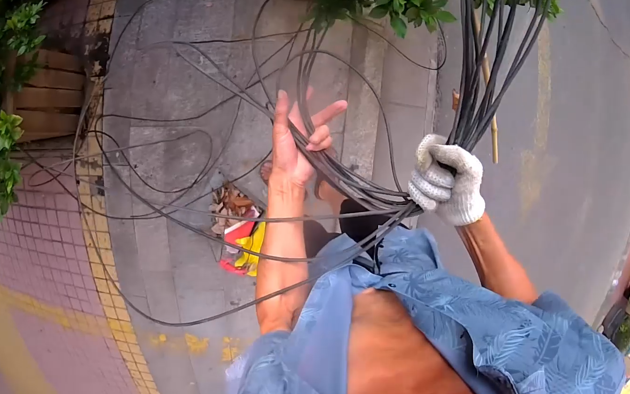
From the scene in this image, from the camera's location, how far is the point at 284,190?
0.475 meters

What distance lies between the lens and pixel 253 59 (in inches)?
46.81

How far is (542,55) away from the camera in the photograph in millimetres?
1557

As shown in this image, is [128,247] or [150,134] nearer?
[150,134]

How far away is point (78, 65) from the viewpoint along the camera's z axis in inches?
40.69

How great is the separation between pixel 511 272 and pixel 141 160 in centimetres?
153.7

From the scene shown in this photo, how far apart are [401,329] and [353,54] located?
137.3 cm

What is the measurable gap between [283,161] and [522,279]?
444mm

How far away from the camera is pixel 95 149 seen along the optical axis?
1.221 meters

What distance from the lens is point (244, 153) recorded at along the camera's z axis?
134.9 centimetres

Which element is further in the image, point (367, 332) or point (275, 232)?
point (275, 232)

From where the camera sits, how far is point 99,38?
3.497ft

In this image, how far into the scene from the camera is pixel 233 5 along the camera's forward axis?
45.52 inches

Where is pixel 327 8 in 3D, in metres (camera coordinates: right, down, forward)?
(0.030, -0.467, 0.605)

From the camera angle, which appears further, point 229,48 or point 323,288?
point 229,48

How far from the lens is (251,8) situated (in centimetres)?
118.3

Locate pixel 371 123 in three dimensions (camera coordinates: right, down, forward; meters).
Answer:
(0.301, -0.393, 1.484)

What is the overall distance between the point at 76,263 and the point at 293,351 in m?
1.908

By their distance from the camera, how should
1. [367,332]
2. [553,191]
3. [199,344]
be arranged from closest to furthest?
[367,332] < [199,344] < [553,191]

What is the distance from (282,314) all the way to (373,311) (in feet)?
0.452

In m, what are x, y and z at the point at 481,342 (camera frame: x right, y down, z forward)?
(0.153, 0.136, 0.210)

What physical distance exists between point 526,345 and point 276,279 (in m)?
0.357

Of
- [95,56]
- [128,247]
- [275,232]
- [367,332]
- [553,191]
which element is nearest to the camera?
[367,332]
